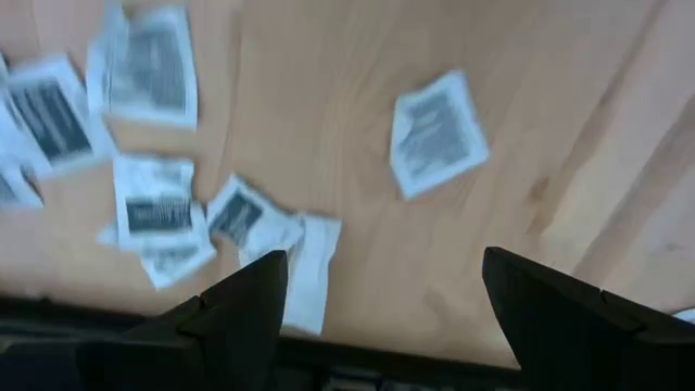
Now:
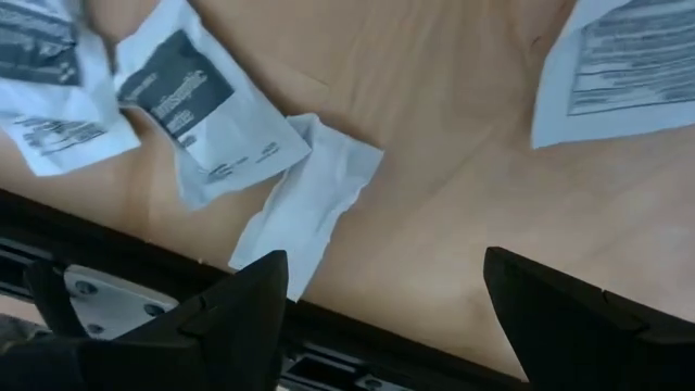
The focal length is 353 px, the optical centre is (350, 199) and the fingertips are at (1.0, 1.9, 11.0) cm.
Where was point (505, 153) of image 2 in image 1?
[396, 205]
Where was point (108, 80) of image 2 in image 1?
[204, 222]
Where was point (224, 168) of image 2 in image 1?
[264, 250]
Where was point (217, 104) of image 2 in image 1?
[256, 218]
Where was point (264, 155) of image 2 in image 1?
[282, 238]
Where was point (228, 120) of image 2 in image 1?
[263, 224]
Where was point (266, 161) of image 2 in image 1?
[284, 241]
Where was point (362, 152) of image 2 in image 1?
[330, 225]
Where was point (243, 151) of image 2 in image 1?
[272, 239]
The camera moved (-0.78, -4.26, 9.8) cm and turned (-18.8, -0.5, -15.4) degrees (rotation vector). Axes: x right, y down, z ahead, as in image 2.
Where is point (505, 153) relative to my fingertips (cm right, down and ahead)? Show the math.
In image 1: (396, 205)
Lens distortion: small
Corrected for the turn = (396, 205) rotated by (18.8, 0.5, 15.4) degrees = (414, 100)
Parallax in x = 414 - 505 = -91 px
Pixels from centre = 414 - 350 = 64 px
Depth = (focal length * move right - pixels from centre * move ahead) / parallax = (353 * (-0.78) - 64 * 9.8) / (-91) = (-275.34 - 627.2) / (-91) = -902.54 / (-91) = 9.9 cm
Right of the camera = (x - centre x) * depth / focal length = (505 - 350) * 9.9 / 353 = 4.3 cm
Down from the camera = (y - centre y) * depth / focal length = (153 - 199) * 9.9 / 353 = -1.3 cm
Offset = (right, down, depth) - fingertips = (4.3, -1.3, 9.9) - (1.0, 1.9, 11.0) = (3.3, -3.2, -1.1) cm
Between the fingers? no
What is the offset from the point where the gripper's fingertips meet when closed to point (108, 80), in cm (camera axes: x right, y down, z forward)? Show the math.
In image 1: (204, 222)
Lens distortion: small
Corrected for the turn = (204, 222) rotated by (18.8, 0.5, 15.4) degrees = (215, 63)
Parallax in x = 215 - 108 = 107 px
Pixels from centre = 215 - 350 = -135 px
Depth = (focal length * move right - pixels from centre * move ahead) / parallax = (353 * (-0.78) - (-135) * 9.8) / 107 = (-275.34 - (-1323)) / 107 = 1047.66 / 107 = 9.8 cm
Right of the camera = (x - centre x) * depth / focal length = (108 - 350) * 9.8 / 353 = -6.7 cm
Down from the camera = (y - centre y) * depth / focal length = (80 - 199) * 9.8 / 353 = -3.3 cm
Offset = (right, down, depth) - fingertips = (-6.7, -3.3, 9.8) - (1.0, 1.9, 11.0) = (-7.7, -5.2, -1.2) cm
Between the fingers? no
